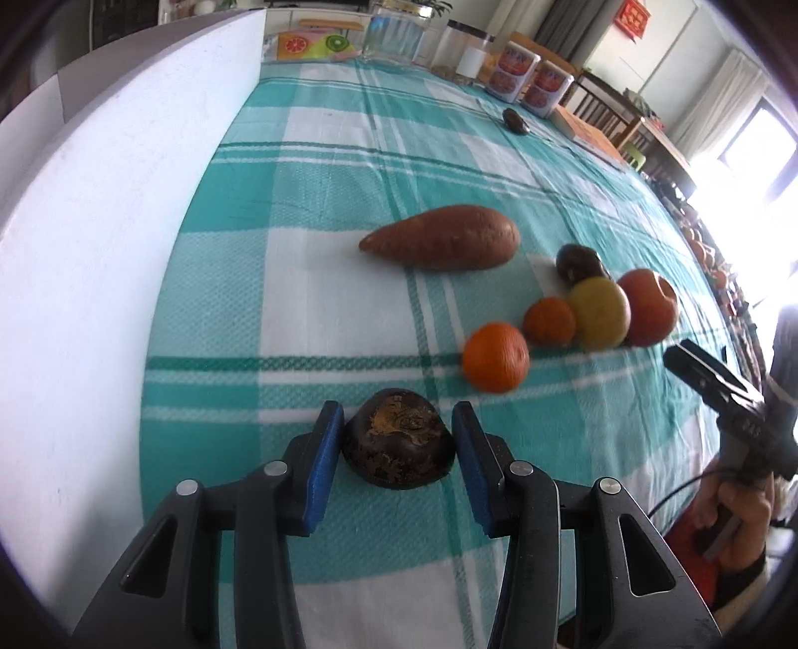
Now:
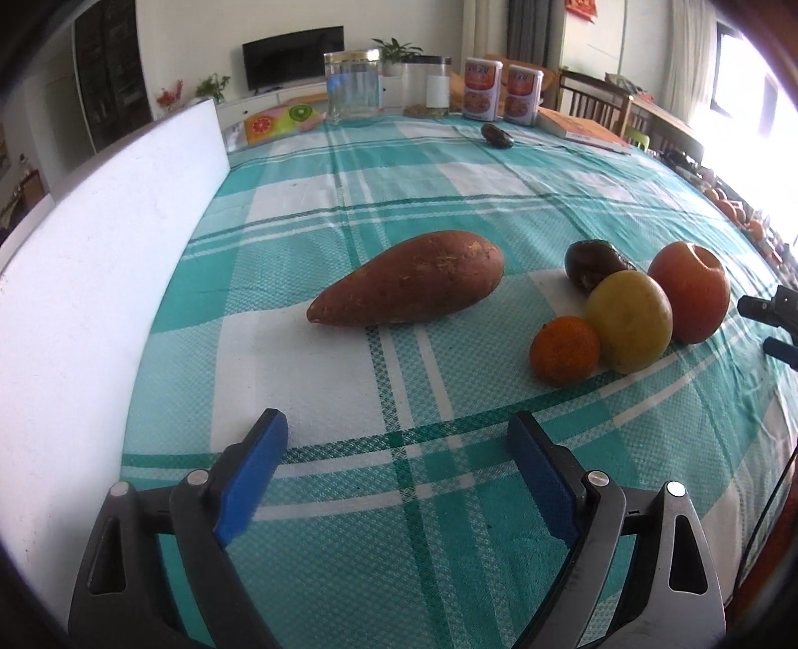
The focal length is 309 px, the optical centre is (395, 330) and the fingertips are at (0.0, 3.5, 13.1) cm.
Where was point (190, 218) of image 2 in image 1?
[224, 123]
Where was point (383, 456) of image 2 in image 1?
[416, 373]
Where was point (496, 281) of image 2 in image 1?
[511, 257]
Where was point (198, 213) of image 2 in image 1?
[230, 119]
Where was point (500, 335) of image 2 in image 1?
[501, 298]
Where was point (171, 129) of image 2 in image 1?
[232, 29]
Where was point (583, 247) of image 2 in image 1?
[576, 250]
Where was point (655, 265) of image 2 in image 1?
[624, 280]
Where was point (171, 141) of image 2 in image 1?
[229, 42]
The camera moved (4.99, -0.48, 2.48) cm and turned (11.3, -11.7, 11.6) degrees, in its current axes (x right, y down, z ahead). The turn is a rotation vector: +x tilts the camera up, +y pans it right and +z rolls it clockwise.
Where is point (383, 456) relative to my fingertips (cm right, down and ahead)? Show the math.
In image 1: (416, 373)
Lens distortion: small
With the camera's turn undone = (416, 373) rotated by (-11.3, 11.7, -11.6) degrees = (499, 428)
Shift in x = 499 - 383 = 116 px
Pixels from centre = 499 - 395 = 104 px
Depth = (focal length * move right - pixels from centre * move ahead) / shift = (309 * 4.99 - 104 * 2.48) / 116 = (1541.91 - 257.92) / 116 = 1283.99 / 116 = 11.1 cm
Right of the camera: about -0.4 cm
Down from the camera: about 4.8 cm
Offset = (right, down, depth) - fingertips = (-0.4, 4.8, 11.1) - (0.0, 3.5, 13.1) = (-0.4, 1.3, -2.0) cm
Would closing now pinch that exact spot? yes
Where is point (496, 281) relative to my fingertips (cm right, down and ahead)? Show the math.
In image 1: (511, 257)
Lens distortion: small
With the camera's turn undone = (511, 257) rotated by (-11.3, 11.7, -11.6) degrees = (571, 285)
Shift in x = 571 - 496 = 75 px
Pixels from centre = 571 - 395 = 176 px
Depth = (focal length * move right - pixels from centre * move ahead) / shift = (309 * 4.99 - 176 * 2.48) / 75 = (1541.91 - 436.48) / 75 = 1105.43 / 75 = 14.7 cm
Right of the camera: about 5.0 cm
Down from the camera: about -2.4 cm
Offset = (right, down, depth) - fingertips = (5.0, -2.4, 14.7) - (0.0, 3.5, 13.1) = (5.0, -5.9, 1.6) cm
Would closing now pinch that exact spot? no
